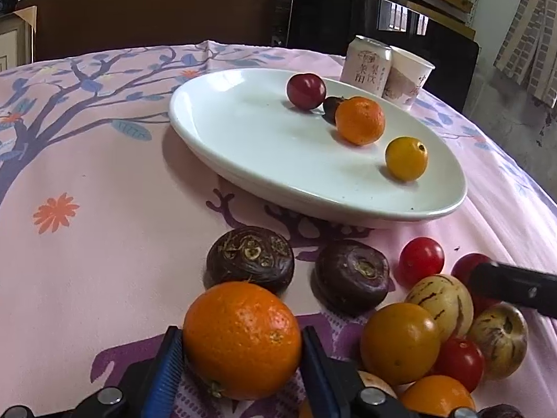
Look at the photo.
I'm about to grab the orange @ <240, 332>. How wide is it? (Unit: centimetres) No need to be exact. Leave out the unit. 4
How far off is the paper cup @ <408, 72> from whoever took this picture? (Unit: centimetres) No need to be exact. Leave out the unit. 35
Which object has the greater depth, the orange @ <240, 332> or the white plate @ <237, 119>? white plate
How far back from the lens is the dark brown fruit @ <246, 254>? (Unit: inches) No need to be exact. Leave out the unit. 6
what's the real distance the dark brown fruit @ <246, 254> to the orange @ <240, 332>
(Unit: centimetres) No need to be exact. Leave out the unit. 5
